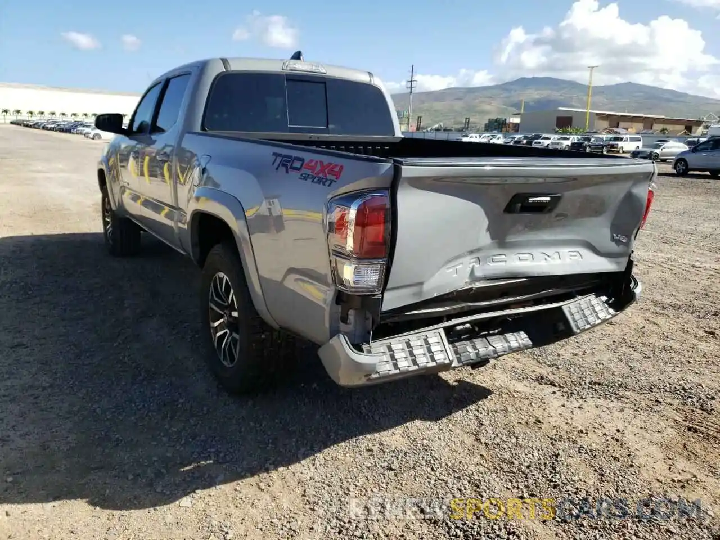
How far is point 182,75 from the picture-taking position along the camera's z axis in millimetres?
4809

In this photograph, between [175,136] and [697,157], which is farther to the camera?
[697,157]

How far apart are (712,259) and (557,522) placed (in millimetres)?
6386

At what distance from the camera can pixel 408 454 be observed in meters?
3.12

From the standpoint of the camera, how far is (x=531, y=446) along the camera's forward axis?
320 centimetres

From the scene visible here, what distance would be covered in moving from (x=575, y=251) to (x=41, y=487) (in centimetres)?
301

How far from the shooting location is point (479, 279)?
2.86 meters

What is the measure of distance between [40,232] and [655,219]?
35.2 feet

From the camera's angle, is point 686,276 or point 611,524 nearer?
point 611,524

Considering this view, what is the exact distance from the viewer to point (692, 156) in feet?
73.2

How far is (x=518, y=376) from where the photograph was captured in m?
4.08

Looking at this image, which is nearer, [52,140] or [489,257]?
[489,257]

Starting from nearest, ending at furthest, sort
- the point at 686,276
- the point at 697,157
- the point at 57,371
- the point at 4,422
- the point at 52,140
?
the point at 4,422
the point at 57,371
the point at 686,276
the point at 697,157
the point at 52,140

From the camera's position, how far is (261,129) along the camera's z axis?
15.2 ft

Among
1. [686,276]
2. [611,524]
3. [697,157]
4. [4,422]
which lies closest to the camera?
[611,524]

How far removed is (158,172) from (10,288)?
2.17m

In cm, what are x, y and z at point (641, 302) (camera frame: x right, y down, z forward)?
(281, 32, 573)

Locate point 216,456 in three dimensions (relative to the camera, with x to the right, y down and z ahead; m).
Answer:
(-0.77, 1.00, 3.07)

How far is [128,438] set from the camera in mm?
3184

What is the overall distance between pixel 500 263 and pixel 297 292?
3.40 feet

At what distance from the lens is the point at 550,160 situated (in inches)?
115

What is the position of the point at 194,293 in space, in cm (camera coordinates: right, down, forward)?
(-162, 23, 565)

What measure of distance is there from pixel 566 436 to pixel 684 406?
95 cm
